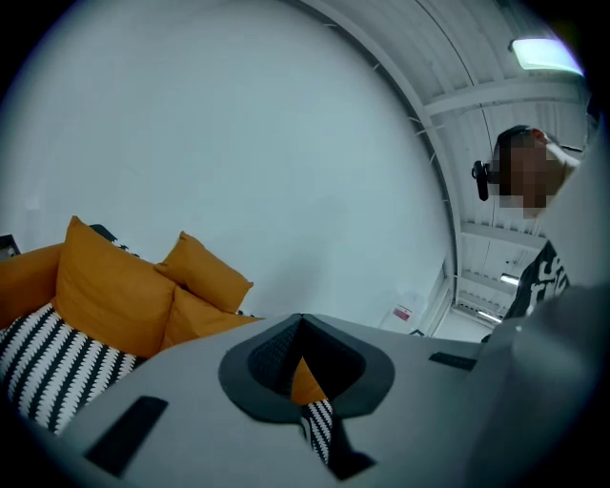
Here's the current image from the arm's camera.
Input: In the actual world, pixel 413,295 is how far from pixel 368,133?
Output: 120.9 cm or so.
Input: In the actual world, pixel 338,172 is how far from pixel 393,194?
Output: 46.7 cm or so.
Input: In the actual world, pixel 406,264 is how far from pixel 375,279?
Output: 40.9 cm or so.
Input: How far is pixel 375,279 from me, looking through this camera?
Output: 89.2 cm or so.
